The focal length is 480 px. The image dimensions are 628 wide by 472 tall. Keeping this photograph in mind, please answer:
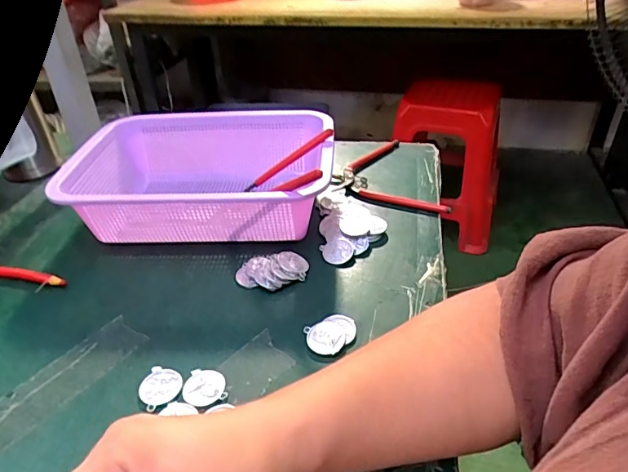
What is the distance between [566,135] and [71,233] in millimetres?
2275

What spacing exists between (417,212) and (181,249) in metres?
0.248

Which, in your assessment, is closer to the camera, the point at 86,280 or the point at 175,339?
the point at 175,339

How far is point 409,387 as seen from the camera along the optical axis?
0.848 ft

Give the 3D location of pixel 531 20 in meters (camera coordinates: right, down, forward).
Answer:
(0.581, -0.574, 1.274)

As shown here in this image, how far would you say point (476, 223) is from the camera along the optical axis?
1600 millimetres

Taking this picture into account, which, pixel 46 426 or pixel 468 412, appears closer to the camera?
pixel 468 412

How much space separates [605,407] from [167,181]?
50.3 cm

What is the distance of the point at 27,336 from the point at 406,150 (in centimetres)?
46.7

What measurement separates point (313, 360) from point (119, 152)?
0.350 meters

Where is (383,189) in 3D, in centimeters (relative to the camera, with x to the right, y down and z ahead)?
(8.0, -5.4, 55.0)

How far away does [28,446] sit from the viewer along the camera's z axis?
0.314 meters

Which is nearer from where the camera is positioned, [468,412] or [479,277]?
[468,412]

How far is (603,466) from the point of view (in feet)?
0.594

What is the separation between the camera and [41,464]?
304 millimetres

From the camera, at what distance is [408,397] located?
0.839 feet

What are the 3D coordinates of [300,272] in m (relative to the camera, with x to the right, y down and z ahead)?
(-0.012, 0.033, 0.430)

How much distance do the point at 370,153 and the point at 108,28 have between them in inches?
50.74

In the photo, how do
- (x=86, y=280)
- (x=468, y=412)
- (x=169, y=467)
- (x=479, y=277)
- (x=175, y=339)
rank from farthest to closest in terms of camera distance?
(x=479, y=277), (x=86, y=280), (x=175, y=339), (x=468, y=412), (x=169, y=467)

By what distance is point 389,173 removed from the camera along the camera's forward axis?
0.578m

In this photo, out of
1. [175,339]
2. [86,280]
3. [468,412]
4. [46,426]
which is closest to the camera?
[468,412]

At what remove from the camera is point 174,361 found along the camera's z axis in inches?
14.24

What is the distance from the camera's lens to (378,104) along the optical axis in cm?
204.4
